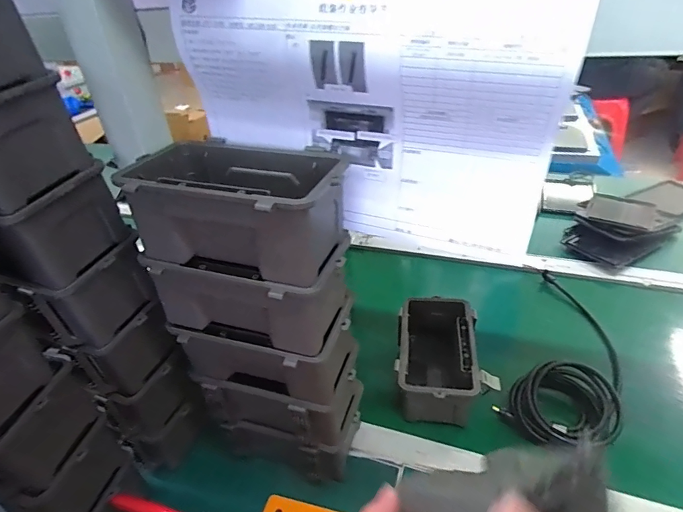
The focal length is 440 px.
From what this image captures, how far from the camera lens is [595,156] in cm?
115.3

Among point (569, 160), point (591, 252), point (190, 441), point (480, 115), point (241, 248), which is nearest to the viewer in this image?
point (480, 115)

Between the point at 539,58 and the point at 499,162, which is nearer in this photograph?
the point at 539,58

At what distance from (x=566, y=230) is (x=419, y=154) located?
2.224ft

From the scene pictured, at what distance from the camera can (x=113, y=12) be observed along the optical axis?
0.350 metres

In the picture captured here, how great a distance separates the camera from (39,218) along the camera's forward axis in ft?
1.096

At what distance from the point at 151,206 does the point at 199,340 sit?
0.150m

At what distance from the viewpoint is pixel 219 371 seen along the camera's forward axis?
45.9cm

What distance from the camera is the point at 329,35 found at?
12.27 inches

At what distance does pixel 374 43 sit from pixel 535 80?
110 millimetres

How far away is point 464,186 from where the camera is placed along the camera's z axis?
360 mm

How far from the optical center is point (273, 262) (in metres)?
0.341

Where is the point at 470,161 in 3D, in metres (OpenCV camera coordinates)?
(0.102, -0.075, 0.349)

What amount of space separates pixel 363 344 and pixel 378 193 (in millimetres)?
545

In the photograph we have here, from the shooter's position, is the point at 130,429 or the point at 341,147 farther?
the point at 130,429

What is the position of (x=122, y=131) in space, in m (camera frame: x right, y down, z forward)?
(-0.201, -0.114, 0.401)

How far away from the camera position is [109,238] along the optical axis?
0.424 meters

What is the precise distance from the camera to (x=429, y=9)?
0.284 metres

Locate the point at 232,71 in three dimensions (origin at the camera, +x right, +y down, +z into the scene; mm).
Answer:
(-89, -151, 358)

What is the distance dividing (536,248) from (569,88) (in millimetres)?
632

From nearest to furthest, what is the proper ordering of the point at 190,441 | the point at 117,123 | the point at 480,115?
the point at 480,115 < the point at 117,123 < the point at 190,441

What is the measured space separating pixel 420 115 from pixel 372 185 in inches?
3.16

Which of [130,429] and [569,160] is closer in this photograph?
[130,429]
